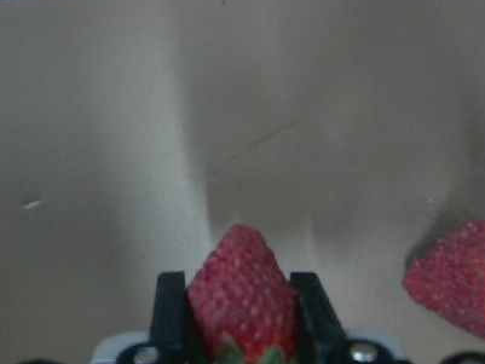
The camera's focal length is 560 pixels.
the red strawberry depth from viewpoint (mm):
140
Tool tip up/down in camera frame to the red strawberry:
up
